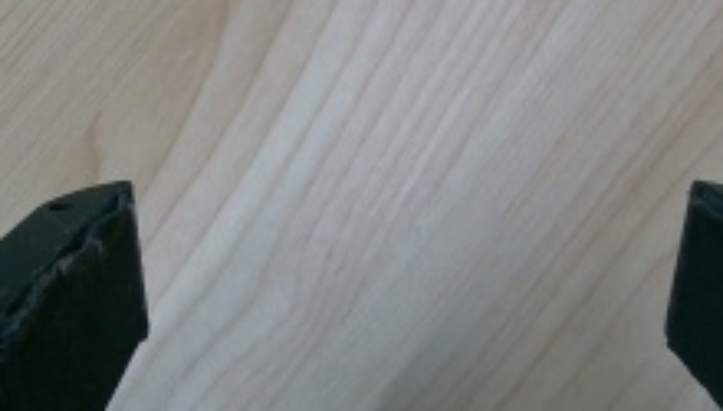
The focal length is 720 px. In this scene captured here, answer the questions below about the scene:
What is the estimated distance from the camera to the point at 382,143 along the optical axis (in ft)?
0.504

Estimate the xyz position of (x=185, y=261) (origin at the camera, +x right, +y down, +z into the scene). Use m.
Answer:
(-0.038, 0.012, 0.155)

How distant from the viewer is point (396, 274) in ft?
0.461

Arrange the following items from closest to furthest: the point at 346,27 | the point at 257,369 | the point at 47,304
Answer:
the point at 47,304 < the point at 257,369 < the point at 346,27

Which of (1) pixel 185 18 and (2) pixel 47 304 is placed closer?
(2) pixel 47 304

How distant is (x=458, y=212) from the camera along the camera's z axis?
0.142 m

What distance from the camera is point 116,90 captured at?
0.590 ft

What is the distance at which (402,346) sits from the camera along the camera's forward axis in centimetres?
13.4

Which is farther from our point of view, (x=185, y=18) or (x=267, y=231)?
(x=185, y=18)

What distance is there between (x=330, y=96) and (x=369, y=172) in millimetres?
22

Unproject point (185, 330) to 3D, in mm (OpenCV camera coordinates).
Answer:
(-37, 26, 148)

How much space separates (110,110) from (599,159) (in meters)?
0.116

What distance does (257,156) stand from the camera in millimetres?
161

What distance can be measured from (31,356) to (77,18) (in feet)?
0.481

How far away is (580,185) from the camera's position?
13.8 centimetres

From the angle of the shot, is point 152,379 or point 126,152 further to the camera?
point 126,152

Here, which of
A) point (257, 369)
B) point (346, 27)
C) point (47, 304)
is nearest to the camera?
point (47, 304)

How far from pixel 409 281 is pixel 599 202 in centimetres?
3.9

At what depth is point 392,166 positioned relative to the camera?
0.151 meters

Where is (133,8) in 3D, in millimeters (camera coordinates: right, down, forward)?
(-60, -52, 190)

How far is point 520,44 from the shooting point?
0.507ft

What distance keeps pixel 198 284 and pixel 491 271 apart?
6.1cm

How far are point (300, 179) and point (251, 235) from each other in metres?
0.016
